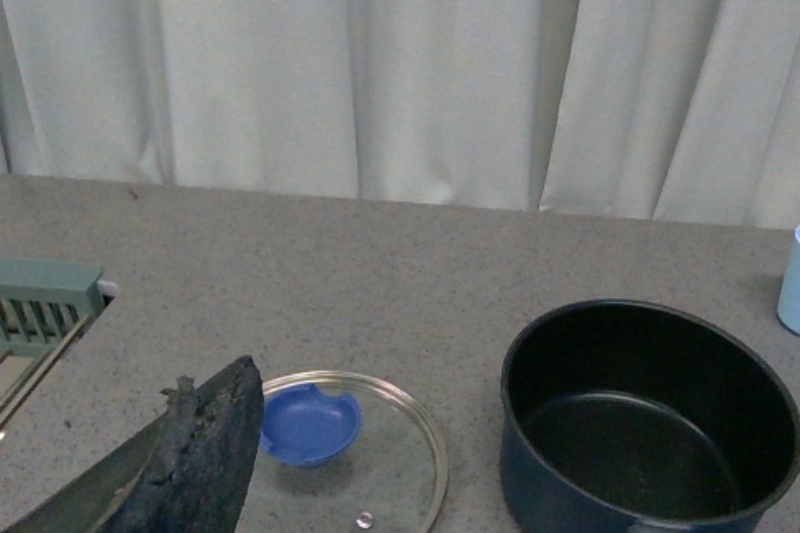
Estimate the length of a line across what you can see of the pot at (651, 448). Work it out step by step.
Actual size ≈ 13.4 cm
Edges: (505, 418), (766, 509)
Size in pixels = √((766 − 505)² + (509 − 418)²) = 276 px
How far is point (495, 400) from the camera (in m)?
0.473
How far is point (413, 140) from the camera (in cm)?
67.8
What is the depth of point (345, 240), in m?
0.642
